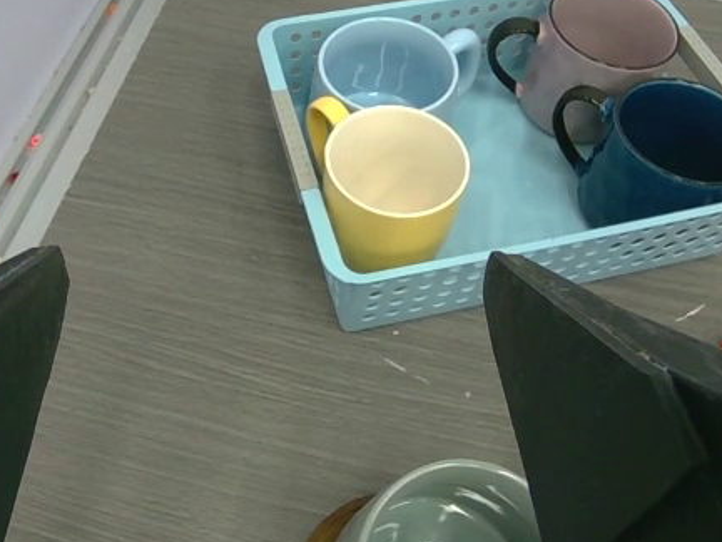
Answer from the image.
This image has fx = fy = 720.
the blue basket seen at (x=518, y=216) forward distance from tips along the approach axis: 22 cm
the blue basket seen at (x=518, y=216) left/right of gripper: Right
